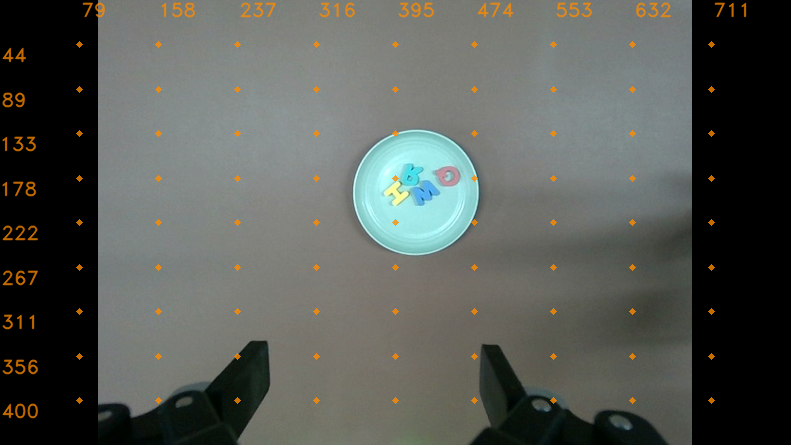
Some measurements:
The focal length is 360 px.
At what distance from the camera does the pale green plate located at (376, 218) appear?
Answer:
~0.596 m
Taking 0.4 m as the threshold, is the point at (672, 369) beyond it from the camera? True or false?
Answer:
true
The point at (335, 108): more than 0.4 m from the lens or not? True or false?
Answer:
true
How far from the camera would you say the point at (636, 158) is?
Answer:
~0.581 m
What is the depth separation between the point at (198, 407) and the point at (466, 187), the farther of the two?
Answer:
~0.480 m
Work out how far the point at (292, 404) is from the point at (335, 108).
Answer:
~0.540 m
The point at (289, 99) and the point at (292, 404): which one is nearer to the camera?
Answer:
the point at (289, 99)
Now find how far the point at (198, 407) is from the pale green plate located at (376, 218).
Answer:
~0.499 m
